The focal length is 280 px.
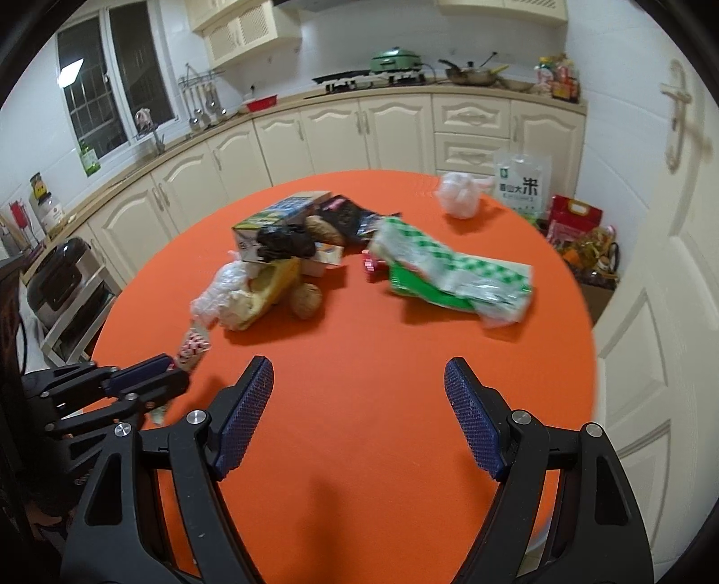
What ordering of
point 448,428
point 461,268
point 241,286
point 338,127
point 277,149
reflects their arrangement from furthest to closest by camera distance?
1. point 277,149
2. point 338,127
3. point 241,286
4. point 461,268
5. point 448,428

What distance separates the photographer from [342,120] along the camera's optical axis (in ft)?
4.58

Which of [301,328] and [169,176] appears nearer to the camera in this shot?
[301,328]

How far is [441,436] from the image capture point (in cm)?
13.7

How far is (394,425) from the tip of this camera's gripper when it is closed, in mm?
51

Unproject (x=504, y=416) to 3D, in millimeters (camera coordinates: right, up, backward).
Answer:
(47, -40, -73)

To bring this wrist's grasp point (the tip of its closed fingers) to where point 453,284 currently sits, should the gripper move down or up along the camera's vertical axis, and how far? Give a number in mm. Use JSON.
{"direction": "up", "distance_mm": 40}

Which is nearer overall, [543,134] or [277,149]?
[543,134]

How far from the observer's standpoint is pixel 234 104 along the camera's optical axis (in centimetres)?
187.0

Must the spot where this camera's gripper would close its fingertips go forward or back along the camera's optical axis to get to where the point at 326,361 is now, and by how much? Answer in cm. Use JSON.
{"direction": "forward", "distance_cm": 5.9}

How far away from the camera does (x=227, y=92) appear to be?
175.6 cm

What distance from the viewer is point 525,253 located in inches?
9.27

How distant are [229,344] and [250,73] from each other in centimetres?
260.5

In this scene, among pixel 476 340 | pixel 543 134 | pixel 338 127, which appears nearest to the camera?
pixel 476 340

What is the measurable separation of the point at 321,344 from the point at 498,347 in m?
0.13

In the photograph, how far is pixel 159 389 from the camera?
0.14m

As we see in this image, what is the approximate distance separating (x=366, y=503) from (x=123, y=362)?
0.961 ft

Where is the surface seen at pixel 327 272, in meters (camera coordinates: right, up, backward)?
(-0.028, 0.015, -0.259)

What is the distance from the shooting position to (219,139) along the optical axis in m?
1.39

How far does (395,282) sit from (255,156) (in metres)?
1.88

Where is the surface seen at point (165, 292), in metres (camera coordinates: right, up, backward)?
(-0.250, -0.005, -0.302)

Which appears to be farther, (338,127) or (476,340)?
(338,127)

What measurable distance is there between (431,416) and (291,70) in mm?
2426

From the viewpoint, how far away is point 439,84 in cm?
114.5

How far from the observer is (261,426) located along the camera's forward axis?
0.521 feet

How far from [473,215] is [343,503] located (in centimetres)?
28.9

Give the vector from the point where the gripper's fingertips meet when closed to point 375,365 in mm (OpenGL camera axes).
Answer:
(11, -14, -51)
